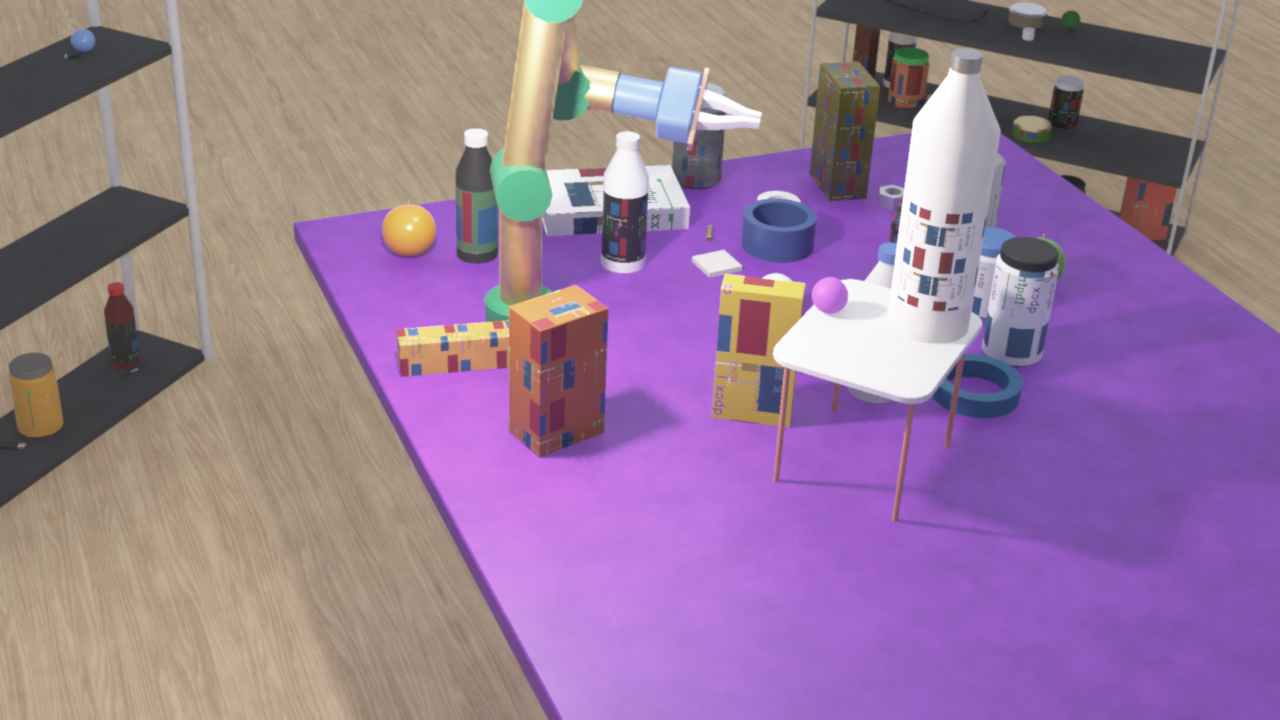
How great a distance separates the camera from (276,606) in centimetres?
279.6

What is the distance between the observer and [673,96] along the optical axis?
2.088 m

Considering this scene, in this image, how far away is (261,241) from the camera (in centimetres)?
385.2

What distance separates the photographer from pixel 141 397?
327.3 centimetres

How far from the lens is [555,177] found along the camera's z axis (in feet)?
8.127

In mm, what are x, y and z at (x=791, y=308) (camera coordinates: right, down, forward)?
(168, -57, 1931)

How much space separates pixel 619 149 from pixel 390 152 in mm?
2125

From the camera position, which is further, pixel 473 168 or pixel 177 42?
pixel 177 42

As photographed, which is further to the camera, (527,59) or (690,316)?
(690,316)

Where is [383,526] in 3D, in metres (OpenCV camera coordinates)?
(-0.441, 0.286, 2.988)

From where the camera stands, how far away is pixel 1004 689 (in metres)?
1.645

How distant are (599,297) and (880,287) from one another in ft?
1.436

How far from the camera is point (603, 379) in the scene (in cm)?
194.7

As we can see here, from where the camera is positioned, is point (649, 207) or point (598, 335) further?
point (649, 207)

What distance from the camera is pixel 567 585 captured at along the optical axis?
5.746ft

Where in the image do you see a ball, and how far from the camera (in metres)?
(830,295), 1.879 metres

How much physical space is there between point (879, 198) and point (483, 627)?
927 millimetres

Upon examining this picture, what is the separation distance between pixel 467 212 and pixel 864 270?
539 mm
